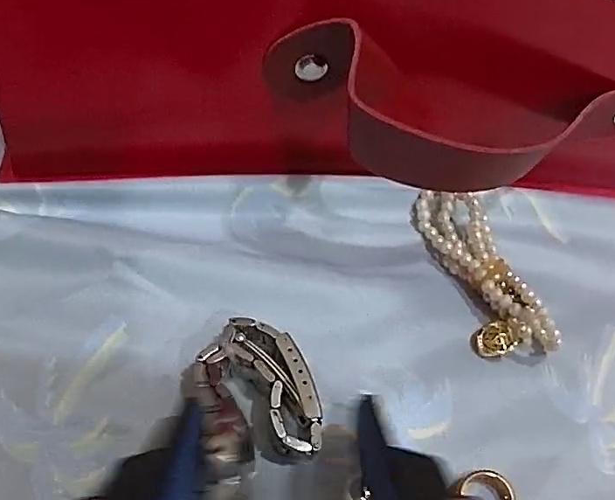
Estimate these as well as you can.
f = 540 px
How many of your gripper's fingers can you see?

I can see two fingers, one on each side.

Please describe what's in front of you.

Some jewelry is laid out on a pale blue patterned cloth, including a multi-strand pearl piece with gold parts and a silver metal link band near my gripper. A gold ring-like item is partly visible at the bottom edge. Across the top is a shiny red object with a dark red strap fastened by a metal stud.

how far away is pixel <342, 413> from the spot at pixel <188, 53>

Around 104 mm.

I'd like the distance from the camera to the silver watch at pixel <258, 394>.

Around 125 mm.

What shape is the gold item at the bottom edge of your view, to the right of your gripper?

It is ring-shaped, like a round band with an open middle.

